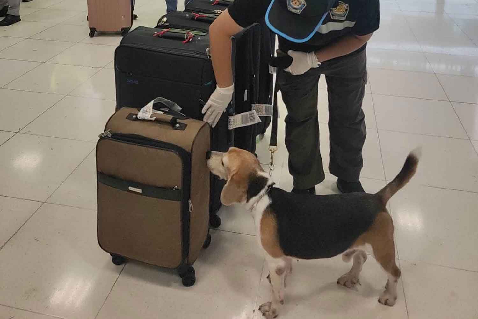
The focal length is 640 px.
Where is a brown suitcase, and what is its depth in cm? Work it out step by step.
Pixel: (153, 190)
Endpoints: (136, 109), (185, 285)
Size in the image = √((185 - 136)² + (285 - 109)²) = 183 px
Physical size ≈ 61.6 cm
Distance from the camera = focal length · physical size / size in the image = 640 · 61.6 / 183 = 215.4 cm
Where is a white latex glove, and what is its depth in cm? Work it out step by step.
Pixel: (217, 104)
Endpoints: (207, 121), (233, 84)
Size in the image = √((233 - 207)² + (121 - 84)²) = 45 px
Physical size ≈ 15.7 cm
Distance from the camera = focal length · physical size / size in the image = 640 · 15.7 / 45 = 223.3 cm
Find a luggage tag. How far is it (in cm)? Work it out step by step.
Pixel: (243, 120)
Endpoints: (227, 123), (258, 116)
Size in the image = √((258 - 227)² + (123 - 116)²) = 32 px
Physical size ≈ 11.8 cm
Distance from the camera = focal length · physical size / size in the image = 640 · 11.8 / 32 = 236.0 cm
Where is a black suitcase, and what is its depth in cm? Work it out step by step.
Pixel: (170, 81)
Endpoints: (137, 27), (219, 223)
Size in the image = √((219 - 137)² + (223 - 27)²) = 212 px
Physical size ≈ 75.1 cm
Distance from the camera = focal length · physical size / size in the image = 640 · 75.1 / 212 = 226.7 cm
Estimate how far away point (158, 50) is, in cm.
223.6
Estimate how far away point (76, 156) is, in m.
2.94
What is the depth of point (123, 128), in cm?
214.4
